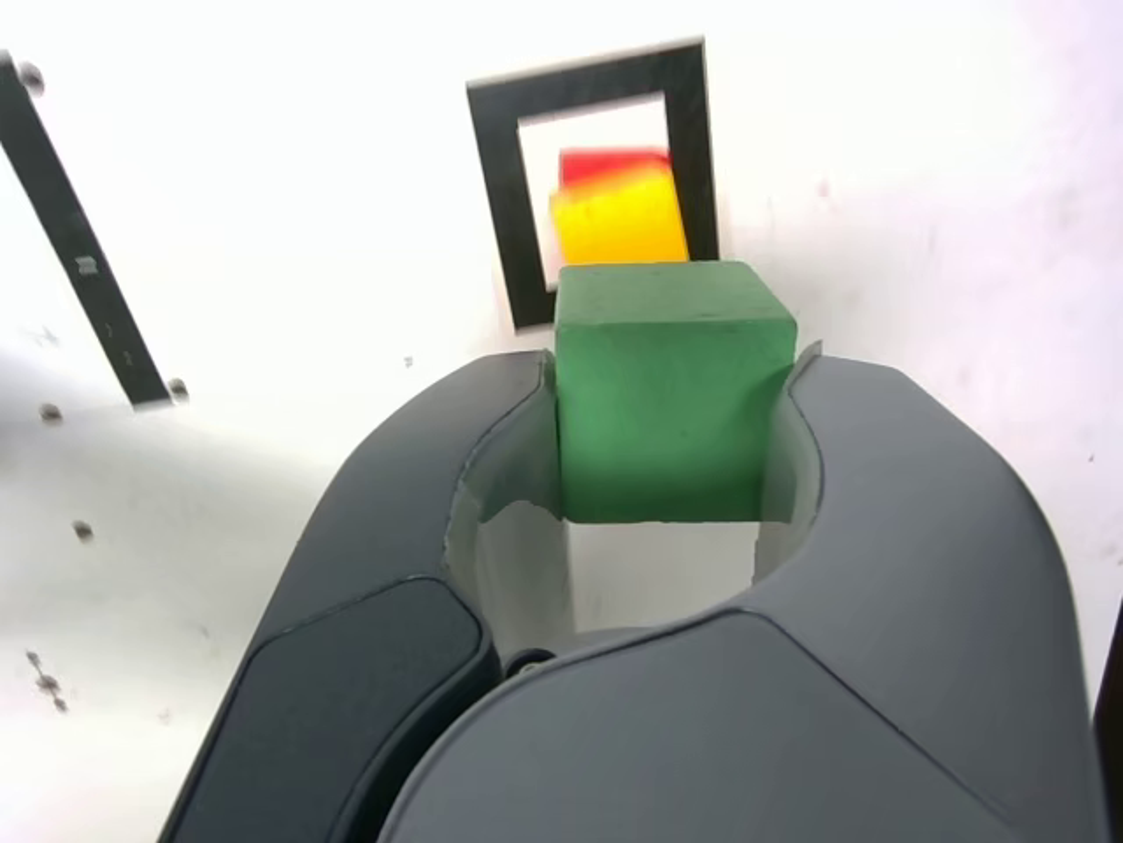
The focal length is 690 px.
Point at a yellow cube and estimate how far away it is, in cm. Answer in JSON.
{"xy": [618, 218], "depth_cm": 22.1}
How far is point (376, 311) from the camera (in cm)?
31.3
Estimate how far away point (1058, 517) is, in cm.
37.8
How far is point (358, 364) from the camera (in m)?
0.323
